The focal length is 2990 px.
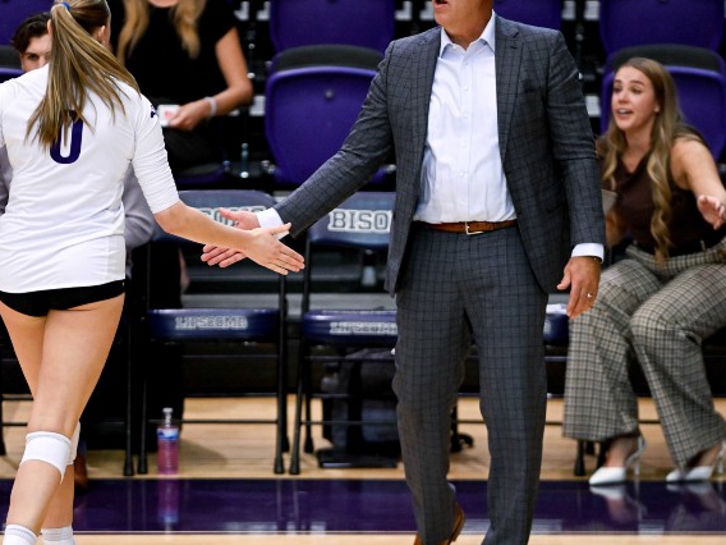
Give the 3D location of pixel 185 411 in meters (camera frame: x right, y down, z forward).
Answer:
(-0.78, 0.61, 13.23)

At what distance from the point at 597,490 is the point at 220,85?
3.51 metres

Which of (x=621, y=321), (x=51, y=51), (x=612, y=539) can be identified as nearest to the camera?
(x=51, y=51)

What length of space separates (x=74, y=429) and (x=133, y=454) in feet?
13.9

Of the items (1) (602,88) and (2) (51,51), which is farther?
(1) (602,88)

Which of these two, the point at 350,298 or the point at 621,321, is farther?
the point at 350,298

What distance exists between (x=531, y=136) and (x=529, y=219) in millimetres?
212

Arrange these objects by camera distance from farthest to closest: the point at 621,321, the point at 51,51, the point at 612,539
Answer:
the point at 621,321 > the point at 612,539 > the point at 51,51

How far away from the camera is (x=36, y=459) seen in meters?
7.00

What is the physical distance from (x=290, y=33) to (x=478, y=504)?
5185 mm

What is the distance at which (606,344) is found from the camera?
11.2m

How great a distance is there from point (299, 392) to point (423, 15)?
18.3 feet

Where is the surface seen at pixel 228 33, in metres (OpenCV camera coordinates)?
(-0.61, -1.07, 13.44)

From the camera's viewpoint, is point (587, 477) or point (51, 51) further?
point (587, 477)

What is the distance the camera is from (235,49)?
1345cm

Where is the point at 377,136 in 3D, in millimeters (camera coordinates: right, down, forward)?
(39, -361, 7938)

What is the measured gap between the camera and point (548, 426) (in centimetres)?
1264

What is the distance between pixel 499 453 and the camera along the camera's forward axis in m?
7.67

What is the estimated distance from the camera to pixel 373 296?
1330 centimetres

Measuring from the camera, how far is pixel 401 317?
789 cm

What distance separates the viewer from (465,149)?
298 inches

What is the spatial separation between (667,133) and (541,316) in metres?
3.58

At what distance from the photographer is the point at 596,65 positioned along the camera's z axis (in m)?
15.7
